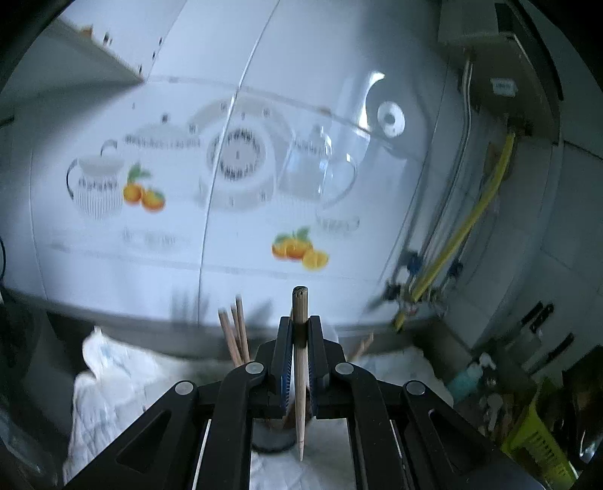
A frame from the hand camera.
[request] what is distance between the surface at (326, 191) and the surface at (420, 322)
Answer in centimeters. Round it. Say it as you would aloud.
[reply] Forty-seven centimetres.
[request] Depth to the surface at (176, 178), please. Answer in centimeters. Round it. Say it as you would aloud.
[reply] Twenty-five centimetres.
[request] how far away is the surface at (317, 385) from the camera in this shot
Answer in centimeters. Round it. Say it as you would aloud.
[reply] Seven centimetres.
